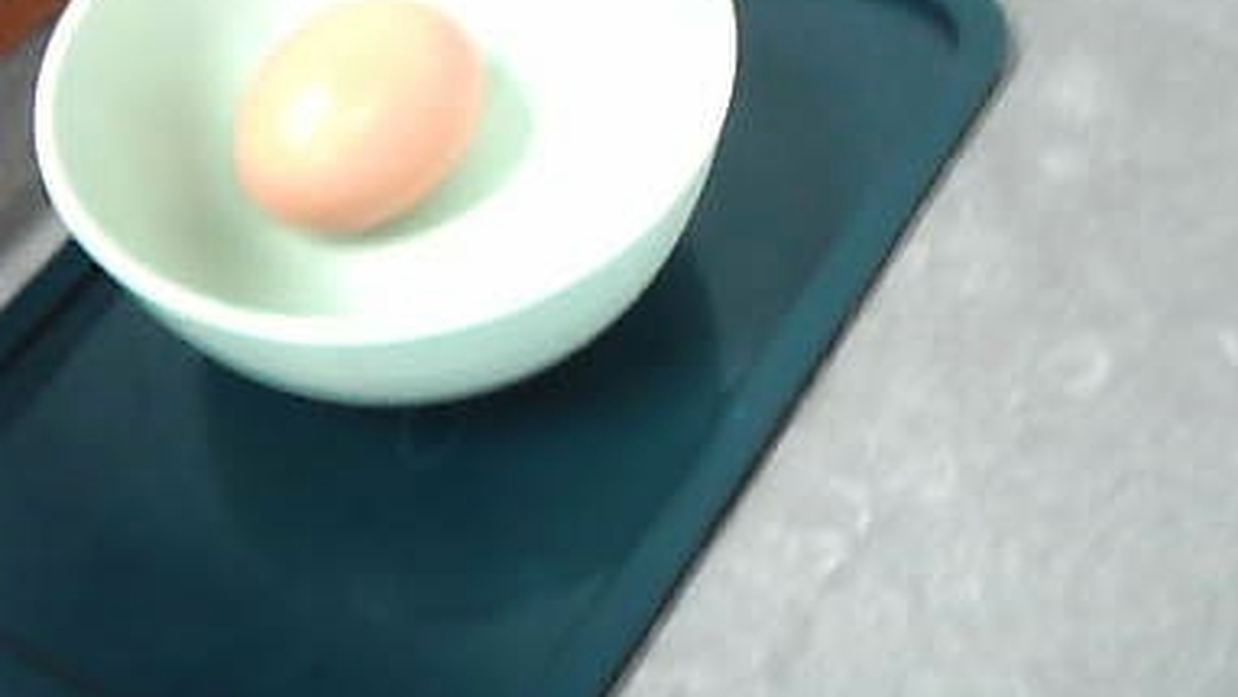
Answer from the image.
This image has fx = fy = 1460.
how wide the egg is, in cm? 5.6
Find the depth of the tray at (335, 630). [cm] 29.0
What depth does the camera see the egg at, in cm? 30.1
